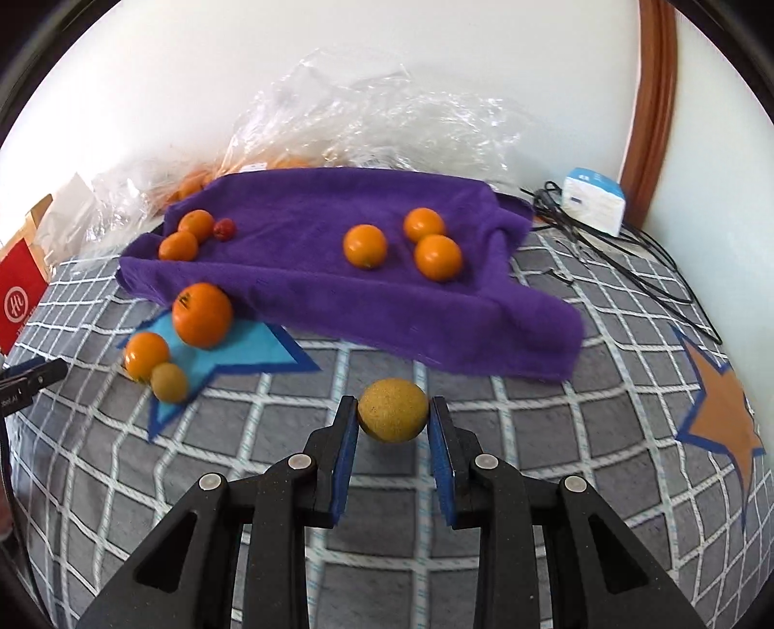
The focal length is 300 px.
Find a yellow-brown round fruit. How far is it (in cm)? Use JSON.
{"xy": [393, 416], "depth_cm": 10.2}
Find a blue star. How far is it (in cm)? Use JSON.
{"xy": [232, 353], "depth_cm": 16.4}
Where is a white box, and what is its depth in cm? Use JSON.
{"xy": [595, 199], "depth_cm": 28.5}
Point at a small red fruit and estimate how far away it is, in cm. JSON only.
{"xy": [225, 229], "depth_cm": 23.8}
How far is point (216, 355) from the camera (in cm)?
16.2
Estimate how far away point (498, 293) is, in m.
0.147
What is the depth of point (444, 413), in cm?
10.0
